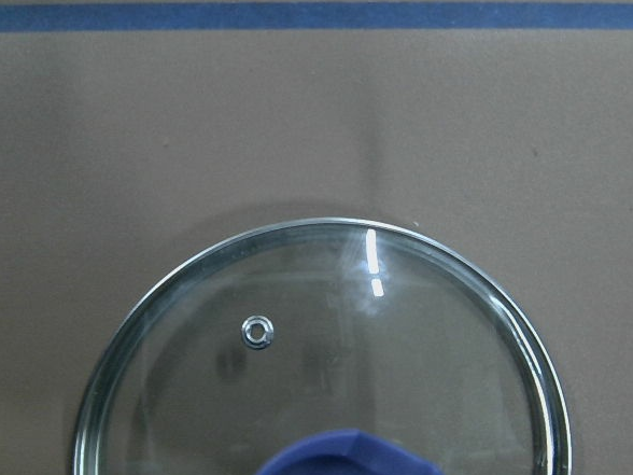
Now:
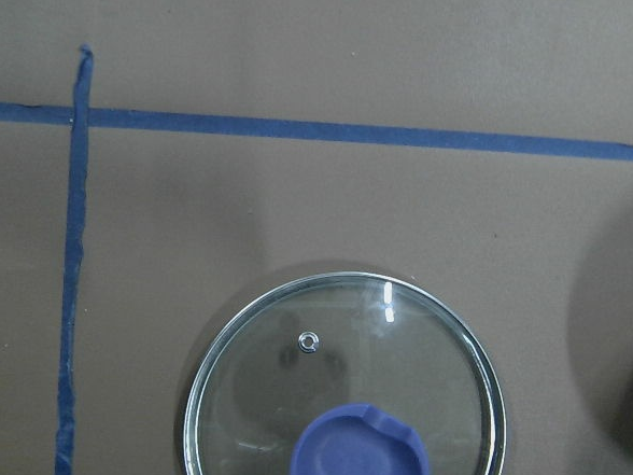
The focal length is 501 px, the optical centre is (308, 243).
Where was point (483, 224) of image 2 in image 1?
[516, 137]
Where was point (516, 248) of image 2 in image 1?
[567, 169]
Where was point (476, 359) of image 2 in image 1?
[518, 337]
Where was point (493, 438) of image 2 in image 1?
[551, 453]
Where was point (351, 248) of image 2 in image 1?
[320, 186]
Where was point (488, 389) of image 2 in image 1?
[538, 380]
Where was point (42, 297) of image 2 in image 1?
out of view
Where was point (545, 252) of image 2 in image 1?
[610, 173]
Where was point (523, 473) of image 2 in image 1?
out of view
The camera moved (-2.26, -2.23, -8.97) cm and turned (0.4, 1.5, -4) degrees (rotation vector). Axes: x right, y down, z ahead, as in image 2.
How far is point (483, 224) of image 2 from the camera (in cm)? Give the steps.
In image 1: (516, 137)
Lens distortion: small
With the camera's turn undone = (516, 137) rotated by (-0.4, -1.5, 4) degrees = (507, 156)
Parallax in y = 156 - 224 = -68 px
Pixels from centre = 156 - 243 = -87 px
Depth = (focal length * move down - pixels from centre * move ahead) / parallax = (501 * (-2.23) - (-87) * (-8.97)) / (-68) = (-1117.23 - 780.39) / (-68) = -1897.62 / (-68) = 27.9 cm
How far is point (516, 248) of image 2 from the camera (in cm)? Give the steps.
In image 1: (567, 169)
Lens distortion: small
With the camera's turn undone = (567, 169) rotated by (-0.4, -1.5, 4) degrees = (555, 191)
Parallax in y = 191 - 248 = -57 px
Pixels from centre = 191 - 243 = -52 px
Depth = (focal length * move down - pixels from centre * move ahead) / parallax = (501 * (-2.23) - (-52) * (-8.97)) / (-57) = (-1117.23 - 466.44) / (-57) = -1583.67 / (-57) = 27.8 cm
